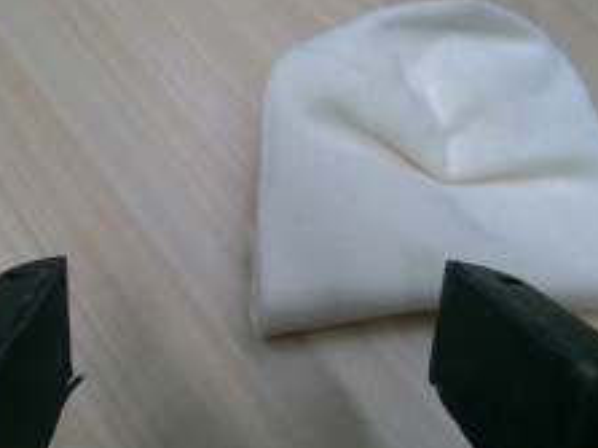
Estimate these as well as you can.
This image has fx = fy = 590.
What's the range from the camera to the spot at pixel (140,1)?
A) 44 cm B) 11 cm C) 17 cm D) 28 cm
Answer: C)
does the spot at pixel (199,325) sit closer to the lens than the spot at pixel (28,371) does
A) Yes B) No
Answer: B)
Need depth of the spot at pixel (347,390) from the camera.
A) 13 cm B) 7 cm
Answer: A)
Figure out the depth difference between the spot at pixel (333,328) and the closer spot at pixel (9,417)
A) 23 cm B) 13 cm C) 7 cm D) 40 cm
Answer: C)
